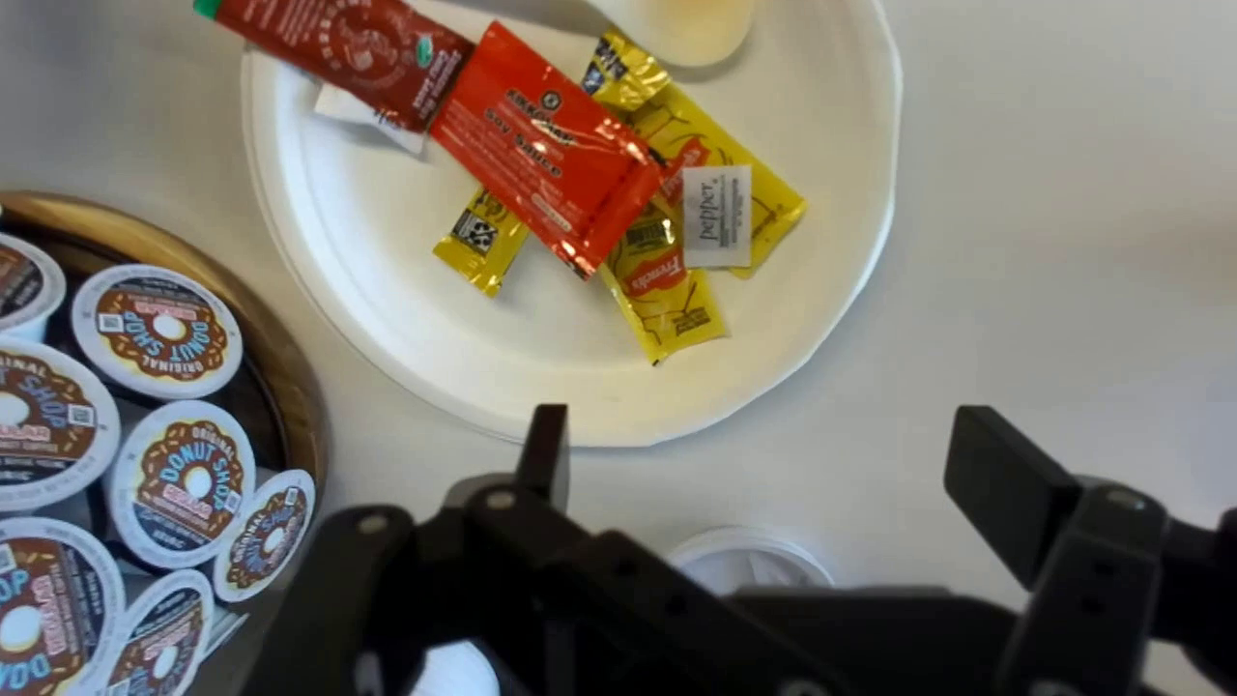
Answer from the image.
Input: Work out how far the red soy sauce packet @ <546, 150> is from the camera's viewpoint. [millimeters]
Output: ~236 mm.
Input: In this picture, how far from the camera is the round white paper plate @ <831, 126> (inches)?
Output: ~9.7 in.
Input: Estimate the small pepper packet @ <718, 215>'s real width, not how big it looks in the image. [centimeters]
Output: ~2.5 cm.
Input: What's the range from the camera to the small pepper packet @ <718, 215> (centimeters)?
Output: ~25.9 cm.
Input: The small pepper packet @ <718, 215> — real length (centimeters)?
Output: ~3.7 cm.
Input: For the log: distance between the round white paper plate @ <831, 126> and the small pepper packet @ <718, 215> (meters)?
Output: ~0.049 m.
